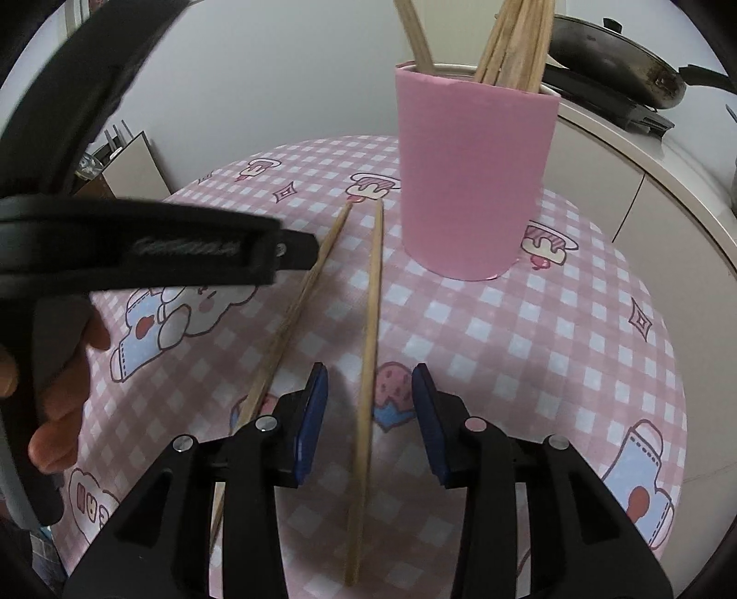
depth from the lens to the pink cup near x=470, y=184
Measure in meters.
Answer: 0.11
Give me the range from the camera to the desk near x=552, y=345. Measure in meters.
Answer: 0.13
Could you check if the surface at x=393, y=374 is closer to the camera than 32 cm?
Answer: Yes.
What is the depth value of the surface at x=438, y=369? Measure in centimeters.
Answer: 13
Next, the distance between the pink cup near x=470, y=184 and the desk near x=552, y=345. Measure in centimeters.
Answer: 9
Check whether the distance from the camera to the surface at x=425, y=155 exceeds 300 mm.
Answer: No.
